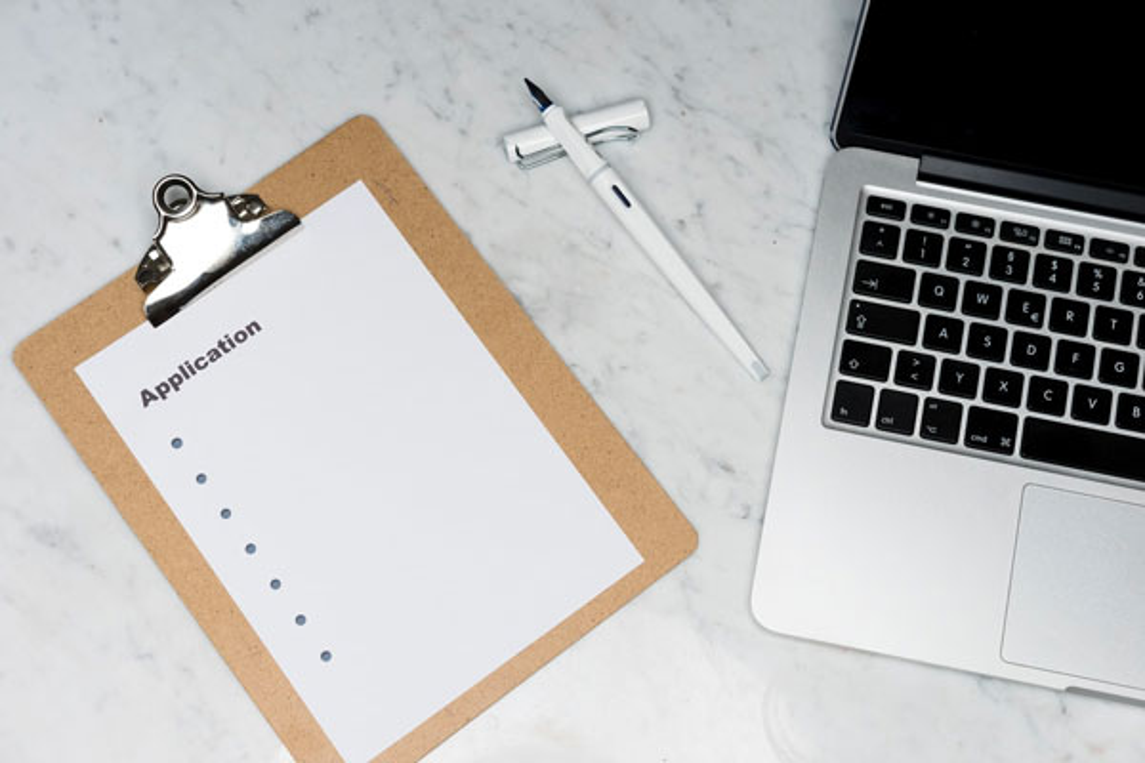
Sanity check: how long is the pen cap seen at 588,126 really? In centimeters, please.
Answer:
6.3 cm
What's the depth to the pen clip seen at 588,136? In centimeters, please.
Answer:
72.0 cm
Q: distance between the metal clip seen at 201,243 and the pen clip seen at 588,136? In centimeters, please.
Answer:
17.0 cm
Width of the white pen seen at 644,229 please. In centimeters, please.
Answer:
1.0 cm
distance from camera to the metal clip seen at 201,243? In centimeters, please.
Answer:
70.4 cm
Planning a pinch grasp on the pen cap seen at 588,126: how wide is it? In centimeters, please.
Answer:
1.2 cm
